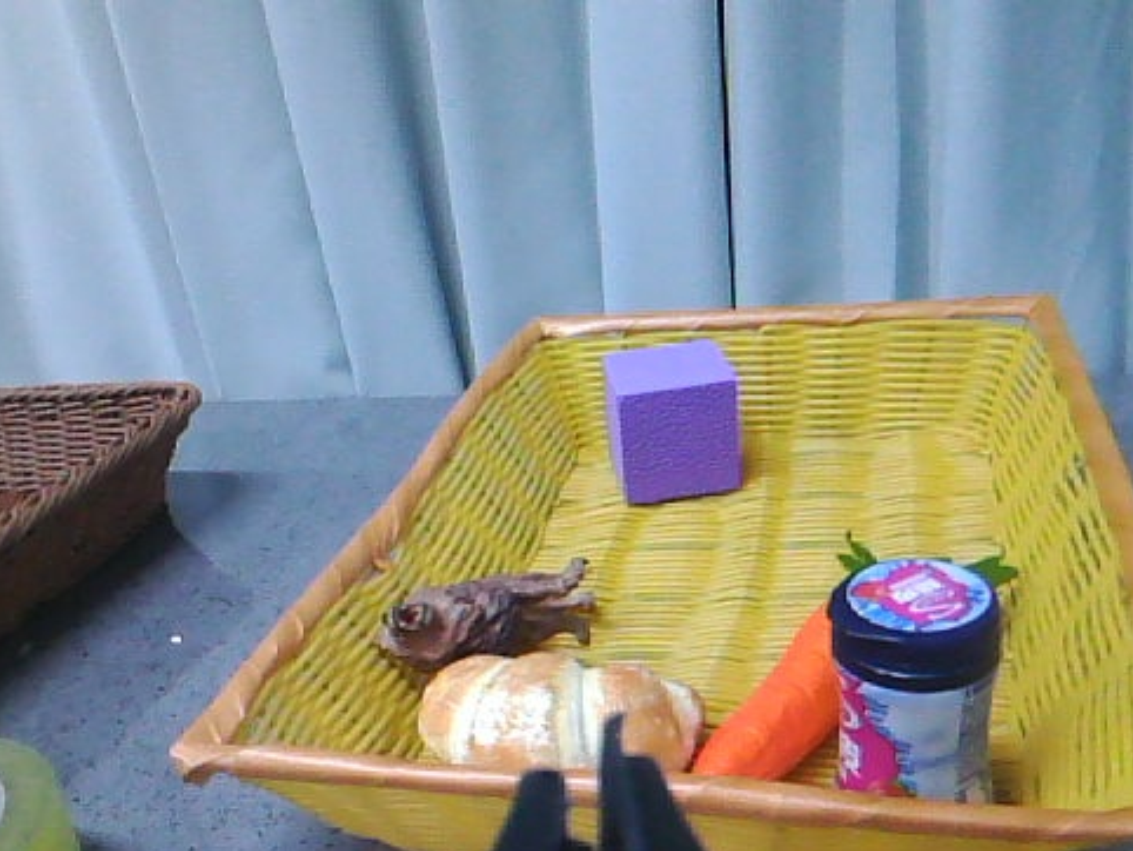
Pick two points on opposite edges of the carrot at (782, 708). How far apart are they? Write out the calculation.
Actual span ≈ 2.8 cm
Edge pixels: (756, 686), (823, 742)
Span in the image = √((823 − 756)² + (742 − 686)²) = 87 px
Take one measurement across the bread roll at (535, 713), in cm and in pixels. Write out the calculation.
Actual span ≈ 9.6 cm
Edge pixels: (417, 713), (704, 713)
Span in the image = 704 − 417 = 287 px
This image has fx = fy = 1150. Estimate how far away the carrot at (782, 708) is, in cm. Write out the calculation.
Depth = focal length × actual span ÷ span in the image = 1150 × 2.8 ÷ 87 = 37.0 cm
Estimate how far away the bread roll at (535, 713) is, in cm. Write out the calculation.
Depth = focal length × actual span ÷ span in the image = 1150 × 9.6 ÷ 287 = 38.5 cm
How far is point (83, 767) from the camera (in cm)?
46.2
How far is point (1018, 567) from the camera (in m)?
0.476
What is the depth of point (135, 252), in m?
0.851
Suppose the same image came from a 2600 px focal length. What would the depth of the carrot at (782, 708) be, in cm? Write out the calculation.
Depth = focal length × actual span ÷ span in the image = 2600 × 2.8 ÷ 87 = 83.7 cm
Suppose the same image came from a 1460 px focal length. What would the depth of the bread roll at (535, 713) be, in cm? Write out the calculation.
Depth = focal length × actual span ÷ span in the image = 1460 × 9.6 ÷ 287 = 48.8 cm
